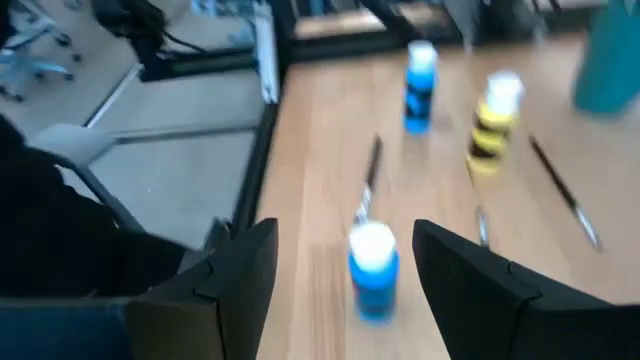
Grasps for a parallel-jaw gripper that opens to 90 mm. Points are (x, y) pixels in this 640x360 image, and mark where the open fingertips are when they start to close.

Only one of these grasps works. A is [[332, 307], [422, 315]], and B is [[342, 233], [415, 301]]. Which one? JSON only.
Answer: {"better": "B", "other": "misses"}

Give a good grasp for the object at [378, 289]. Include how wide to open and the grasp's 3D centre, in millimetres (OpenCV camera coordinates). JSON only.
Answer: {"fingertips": [[333, 267], [414, 266]], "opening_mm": 55, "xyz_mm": [37, 61, 221]}

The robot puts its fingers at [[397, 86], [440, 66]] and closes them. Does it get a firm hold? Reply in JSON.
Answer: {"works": true}

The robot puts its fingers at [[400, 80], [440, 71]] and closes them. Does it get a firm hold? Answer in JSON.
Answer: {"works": true}

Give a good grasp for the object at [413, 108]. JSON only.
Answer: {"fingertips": [[397, 77], [445, 78]]}

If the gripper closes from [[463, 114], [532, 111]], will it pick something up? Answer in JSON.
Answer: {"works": true}

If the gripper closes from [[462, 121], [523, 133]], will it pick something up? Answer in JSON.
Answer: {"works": false, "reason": "misses"}

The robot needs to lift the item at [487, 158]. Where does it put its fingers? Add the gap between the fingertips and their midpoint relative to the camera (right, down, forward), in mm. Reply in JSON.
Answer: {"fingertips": [[467, 108], [526, 118]], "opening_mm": 52, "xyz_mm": [169, -61, 308]}

